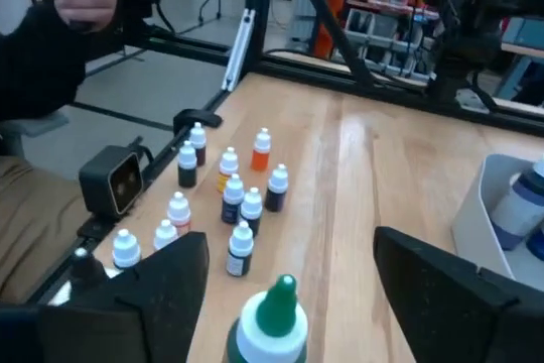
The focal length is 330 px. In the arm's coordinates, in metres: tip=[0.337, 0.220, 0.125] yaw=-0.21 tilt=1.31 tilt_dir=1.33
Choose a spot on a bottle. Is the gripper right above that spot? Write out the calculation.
Bottle: pixel (267, 333)
Going straight down, the gripper lands at: (287, 266)
Error right in the image ≈ -0.005 m
Error up in the image ≈ -0.012 m
Image right, in the arm's axes = (cos(yaw), sin(yaw)) = (cos(-0.21), sin(-0.21)) = (0.978, -0.208)
Image up, in the arm's axes = (-sin(yaw), cos(yaw)) = (0.208, 0.978)
Move = error right × image right + error up × image up = -0.005 × (0.978, -0.208) + (-0.012) × (0.208, 0.978) = (-0.007, -0.011) m
New position = tip + move = (0.337, 0.220) + (-0.007, -0.011) = (0.330, 0.209) m
Length of the move = √((-0.007)² + (-0.011)²) = 0.013 m
Lined up (within 0.02 m)? 0.013 < 0.02, so yes
